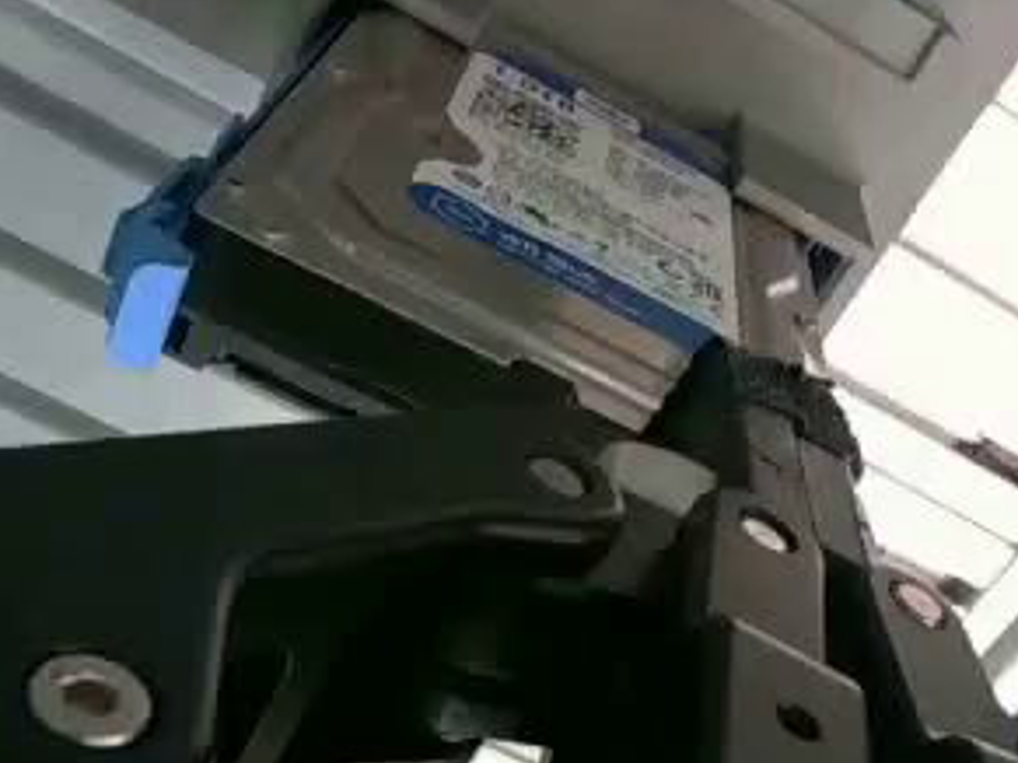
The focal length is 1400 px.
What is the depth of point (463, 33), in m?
0.273
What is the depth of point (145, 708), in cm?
7.4
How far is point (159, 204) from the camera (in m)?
0.181
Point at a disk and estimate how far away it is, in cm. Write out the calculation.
Position in the image: (529, 208)
Opposite edges: (284, 98), (739, 316)
Apparent span = sqrt((739 - 284)**2 + (316 - 98)**2) = 505 px
Actual span ~ 8.2 cm
Distance = focal length * actual span / apparent span = 1400 * 8.2 / 505 = 22.7 cm
